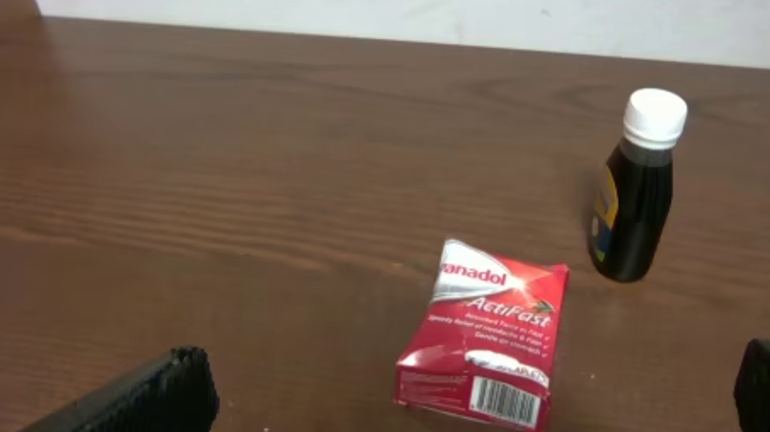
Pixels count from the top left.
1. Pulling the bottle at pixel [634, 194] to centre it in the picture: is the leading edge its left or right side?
Left
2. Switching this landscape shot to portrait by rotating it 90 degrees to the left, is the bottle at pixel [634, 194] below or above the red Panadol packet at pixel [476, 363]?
Above
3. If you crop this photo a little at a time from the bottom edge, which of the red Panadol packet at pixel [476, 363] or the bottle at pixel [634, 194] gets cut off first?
The red Panadol packet
